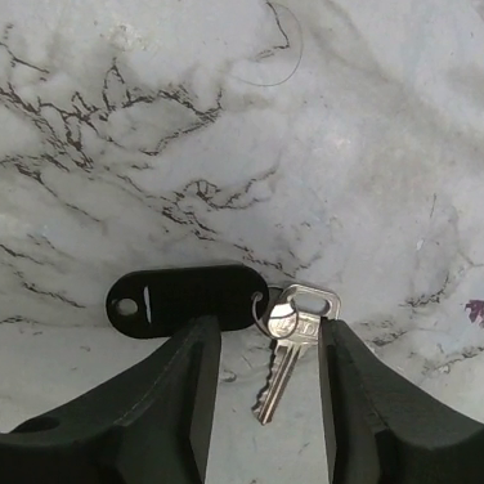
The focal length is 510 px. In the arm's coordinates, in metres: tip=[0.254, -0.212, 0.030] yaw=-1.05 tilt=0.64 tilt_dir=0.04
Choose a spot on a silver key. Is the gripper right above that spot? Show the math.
Silver key: at (294, 325)
Going straight down, the gripper lands at: (256, 313)
Error right in the image ≈ 0.013 m
Error up in the image ≈ -0.007 m
Image right, in the arm's axes = (cos(yaw), sin(yaw)) = (cos(-1.05), sin(-1.05)) = (0.498, -0.867)
Image up, in the arm's axes = (-sin(yaw), cos(yaw)) = (0.867, 0.498)
Move = error right × image right + error up × image up = 0.013 × (0.498, -0.867) + (-0.007) × (0.867, 0.498) = (0.000, -0.015) m
Goal = tip + move = (0.254, -0.212) + (0.000, -0.015) = (0.254, -0.227) m
Length of the move = √(0.000² + (-0.015)²) = 0.015 m
Lined up (within 0.02 m)? 0.015 < 0.02, so yes
